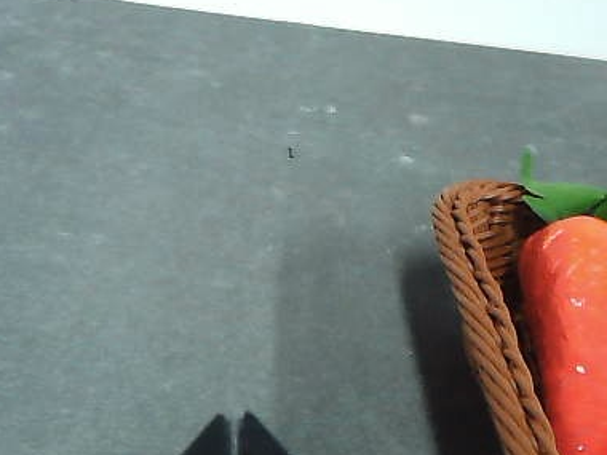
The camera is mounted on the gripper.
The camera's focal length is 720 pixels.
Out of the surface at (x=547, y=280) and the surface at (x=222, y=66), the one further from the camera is the surface at (x=222, y=66).
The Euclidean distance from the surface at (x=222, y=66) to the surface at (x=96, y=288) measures 322 millimetres.
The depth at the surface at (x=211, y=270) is 362 millimetres.
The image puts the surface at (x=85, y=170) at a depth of 426 millimetres.
